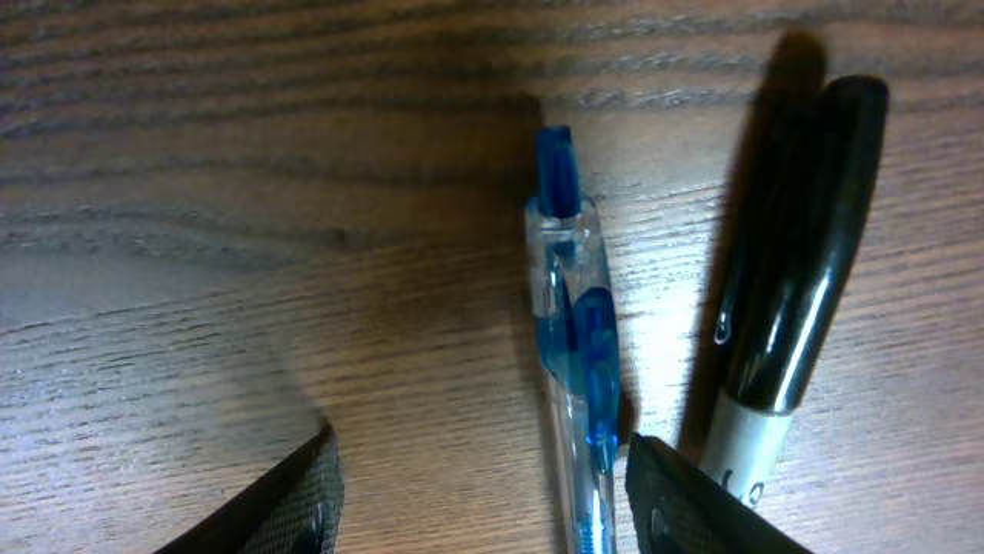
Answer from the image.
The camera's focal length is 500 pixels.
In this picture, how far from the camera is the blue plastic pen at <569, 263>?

6.8 cm.

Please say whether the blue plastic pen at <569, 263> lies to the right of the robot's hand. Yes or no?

Yes.

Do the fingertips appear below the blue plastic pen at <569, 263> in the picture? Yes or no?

Yes.

